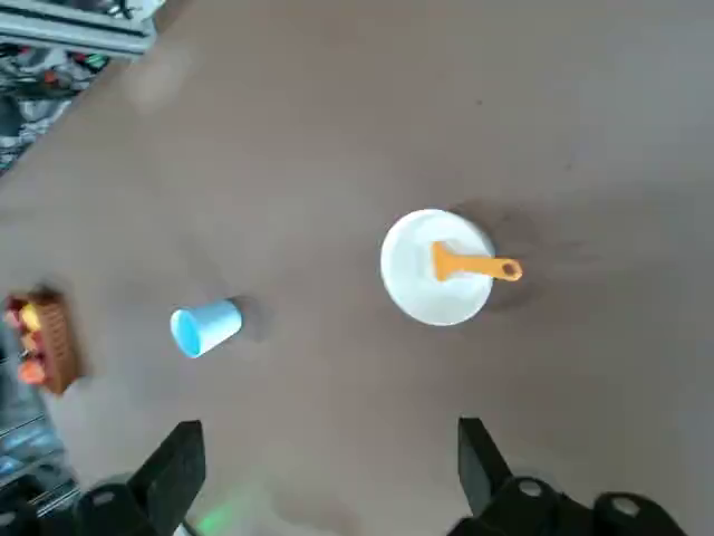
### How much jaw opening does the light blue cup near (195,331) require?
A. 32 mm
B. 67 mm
B.

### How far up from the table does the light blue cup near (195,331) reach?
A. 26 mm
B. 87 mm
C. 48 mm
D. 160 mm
B.

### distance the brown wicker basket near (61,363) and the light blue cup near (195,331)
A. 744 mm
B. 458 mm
A.

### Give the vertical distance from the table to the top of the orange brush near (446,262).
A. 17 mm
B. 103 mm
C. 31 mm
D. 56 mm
D.

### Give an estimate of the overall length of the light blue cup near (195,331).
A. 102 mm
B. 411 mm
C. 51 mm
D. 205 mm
A.

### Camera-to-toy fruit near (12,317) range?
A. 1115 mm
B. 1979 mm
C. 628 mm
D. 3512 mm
A.

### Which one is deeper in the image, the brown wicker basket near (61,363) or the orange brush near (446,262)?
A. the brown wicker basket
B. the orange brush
A.

